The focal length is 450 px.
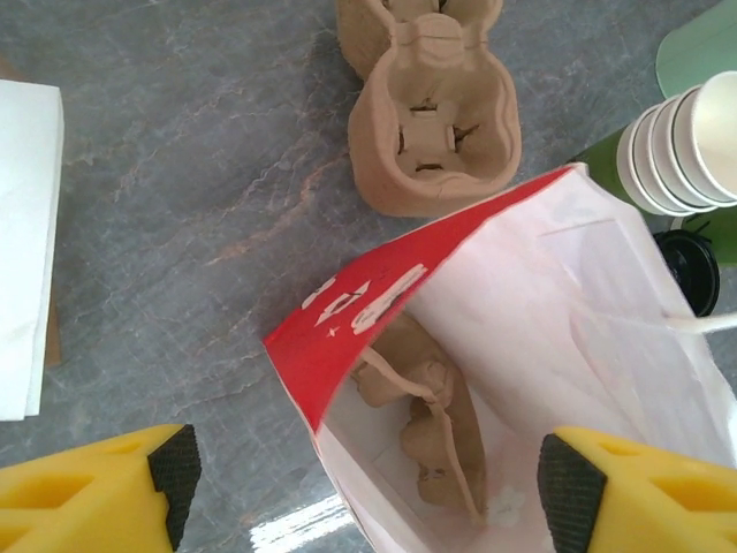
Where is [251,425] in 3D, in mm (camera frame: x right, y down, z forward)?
(-87, 116, 355)

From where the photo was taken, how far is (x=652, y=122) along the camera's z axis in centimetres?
32.3

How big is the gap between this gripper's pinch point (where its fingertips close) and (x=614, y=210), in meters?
0.106

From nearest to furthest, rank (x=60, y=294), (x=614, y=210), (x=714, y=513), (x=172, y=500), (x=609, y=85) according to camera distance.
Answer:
(x=714, y=513) < (x=172, y=500) < (x=614, y=210) < (x=60, y=294) < (x=609, y=85)

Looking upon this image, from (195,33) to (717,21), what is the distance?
48.7 cm

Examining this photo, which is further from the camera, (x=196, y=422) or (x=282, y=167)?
(x=282, y=167)

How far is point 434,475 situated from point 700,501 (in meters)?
0.289

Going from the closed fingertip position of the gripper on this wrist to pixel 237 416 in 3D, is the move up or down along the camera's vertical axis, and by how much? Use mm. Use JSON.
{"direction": "down", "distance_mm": 74}

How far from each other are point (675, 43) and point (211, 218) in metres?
0.511

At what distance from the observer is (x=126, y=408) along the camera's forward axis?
0.331 meters

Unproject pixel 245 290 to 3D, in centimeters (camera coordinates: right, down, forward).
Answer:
(-9.3, 1.1, 36.0)

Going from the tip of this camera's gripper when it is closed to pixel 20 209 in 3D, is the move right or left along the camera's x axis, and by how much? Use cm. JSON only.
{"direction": "left", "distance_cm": 20.5}

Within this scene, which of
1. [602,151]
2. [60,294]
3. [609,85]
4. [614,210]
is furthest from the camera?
[609,85]

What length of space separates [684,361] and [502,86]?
8.89 inches

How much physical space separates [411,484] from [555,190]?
12.56 inches

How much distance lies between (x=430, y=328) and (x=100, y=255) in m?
0.255

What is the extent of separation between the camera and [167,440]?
8.1 centimetres

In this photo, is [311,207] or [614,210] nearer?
[614,210]

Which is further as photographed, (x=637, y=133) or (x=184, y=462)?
(x=637, y=133)

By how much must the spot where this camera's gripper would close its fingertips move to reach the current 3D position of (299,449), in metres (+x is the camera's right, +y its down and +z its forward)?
(-0.052, 0.104, 0.270)

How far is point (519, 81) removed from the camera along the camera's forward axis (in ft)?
1.454

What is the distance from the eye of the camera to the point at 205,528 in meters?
0.341

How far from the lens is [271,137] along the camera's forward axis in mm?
372

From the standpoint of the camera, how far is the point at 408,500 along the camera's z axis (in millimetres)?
386

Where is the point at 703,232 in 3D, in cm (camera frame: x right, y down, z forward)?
(33.8, -4.5, 44.5)

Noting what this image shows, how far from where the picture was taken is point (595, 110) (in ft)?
1.531

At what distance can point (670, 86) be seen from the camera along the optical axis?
483 millimetres
